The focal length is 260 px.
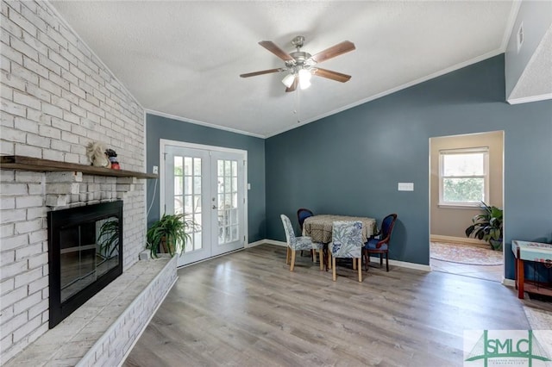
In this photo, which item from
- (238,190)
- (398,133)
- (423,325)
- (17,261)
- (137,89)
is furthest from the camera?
(238,190)

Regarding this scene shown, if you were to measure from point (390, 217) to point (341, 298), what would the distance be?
179cm

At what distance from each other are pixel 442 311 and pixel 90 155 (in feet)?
12.3

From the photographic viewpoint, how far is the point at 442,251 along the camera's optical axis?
5.07 meters

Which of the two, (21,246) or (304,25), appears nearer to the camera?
(21,246)

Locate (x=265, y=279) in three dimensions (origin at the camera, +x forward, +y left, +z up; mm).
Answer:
(3697, 152, -1356)

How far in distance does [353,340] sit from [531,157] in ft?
10.6

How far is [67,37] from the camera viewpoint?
2029mm

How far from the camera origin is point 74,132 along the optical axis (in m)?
2.13

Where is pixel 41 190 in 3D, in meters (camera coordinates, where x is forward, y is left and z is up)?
(1.74, 1.56, -0.05)

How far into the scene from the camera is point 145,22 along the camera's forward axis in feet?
6.93

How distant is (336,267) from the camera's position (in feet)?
13.9

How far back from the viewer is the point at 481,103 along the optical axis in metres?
3.60

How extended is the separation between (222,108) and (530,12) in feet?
11.7

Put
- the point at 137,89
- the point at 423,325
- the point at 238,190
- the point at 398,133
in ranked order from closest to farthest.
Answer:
the point at 423,325 → the point at 137,89 → the point at 398,133 → the point at 238,190

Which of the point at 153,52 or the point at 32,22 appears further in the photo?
the point at 153,52

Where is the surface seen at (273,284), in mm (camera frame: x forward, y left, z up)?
(3508, 29, -1356)

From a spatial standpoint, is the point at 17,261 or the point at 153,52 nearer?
the point at 17,261

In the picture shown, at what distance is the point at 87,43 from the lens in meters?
2.27

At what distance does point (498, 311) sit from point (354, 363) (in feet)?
6.23

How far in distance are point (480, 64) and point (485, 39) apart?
0.61 meters

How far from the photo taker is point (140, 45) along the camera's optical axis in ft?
7.80

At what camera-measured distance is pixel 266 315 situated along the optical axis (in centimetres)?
269
